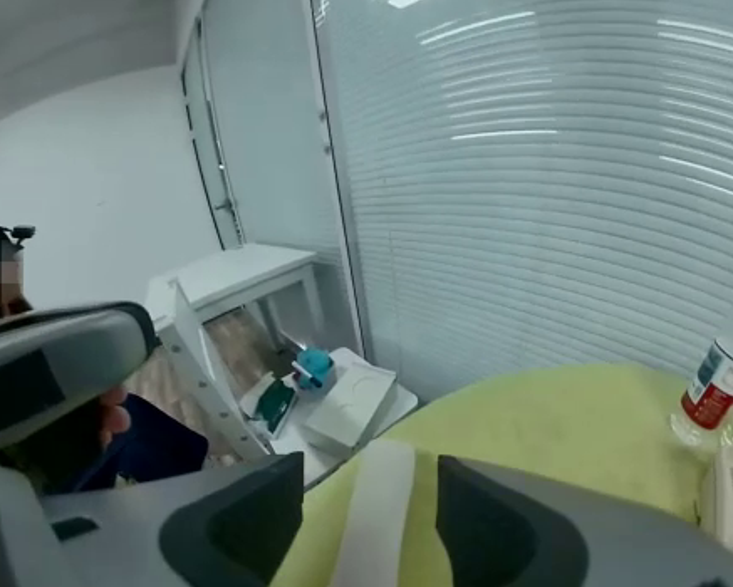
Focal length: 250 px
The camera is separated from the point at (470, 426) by 25.5 cm.
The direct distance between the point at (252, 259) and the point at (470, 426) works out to 100.8 cm.
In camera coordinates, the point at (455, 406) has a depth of 28.6 cm.
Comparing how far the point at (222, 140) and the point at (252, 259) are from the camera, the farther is the point at (222, 140).
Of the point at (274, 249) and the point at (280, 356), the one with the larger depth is the point at (280, 356).
